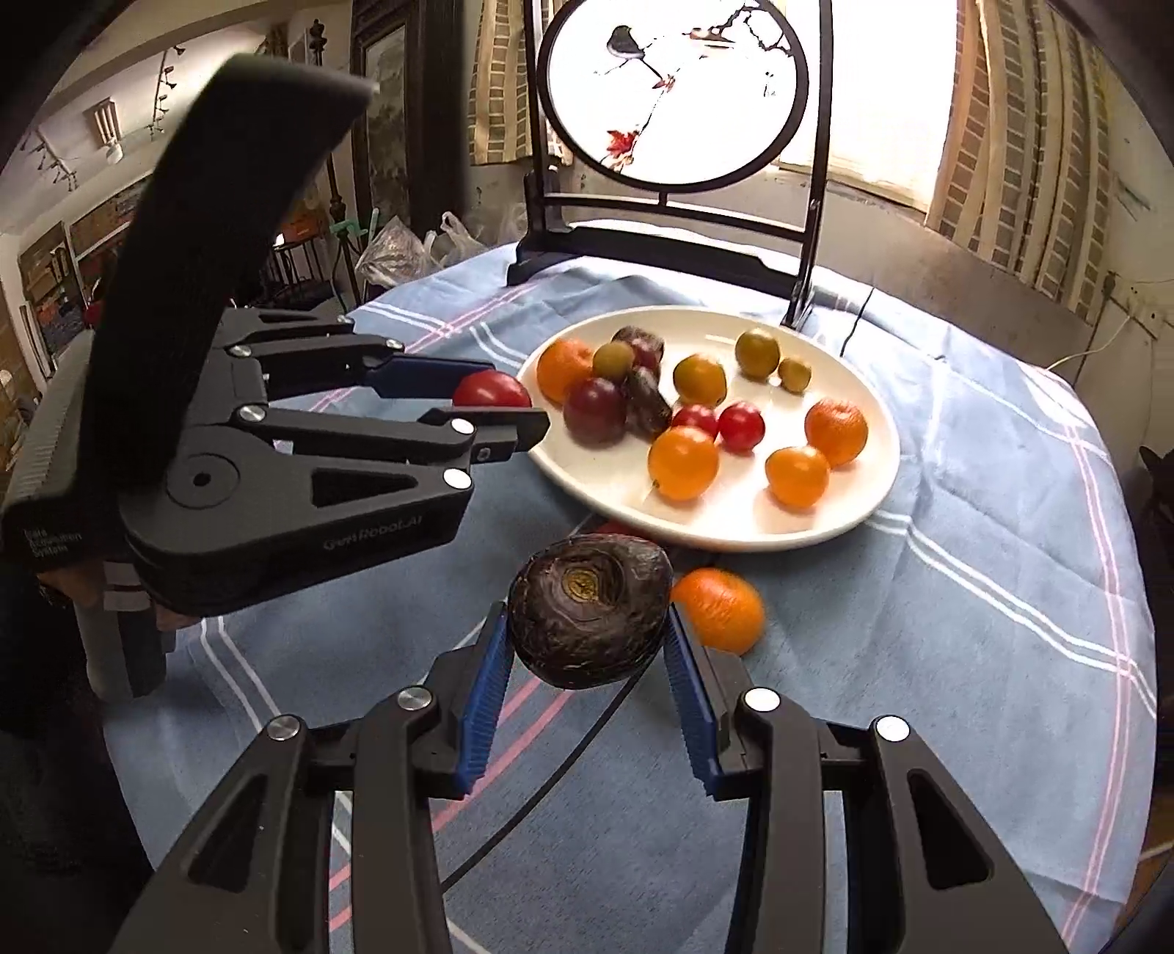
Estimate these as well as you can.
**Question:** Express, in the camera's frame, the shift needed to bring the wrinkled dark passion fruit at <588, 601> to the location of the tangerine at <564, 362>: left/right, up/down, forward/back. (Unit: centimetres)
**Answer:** left 1.6 centimetres, up 11.4 centimetres, forward 17.0 centimetres

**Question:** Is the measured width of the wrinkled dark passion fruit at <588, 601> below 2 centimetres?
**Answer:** no

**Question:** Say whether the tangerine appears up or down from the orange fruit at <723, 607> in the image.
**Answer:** up

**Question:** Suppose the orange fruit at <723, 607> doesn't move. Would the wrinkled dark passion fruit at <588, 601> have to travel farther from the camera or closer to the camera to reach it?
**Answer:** farther

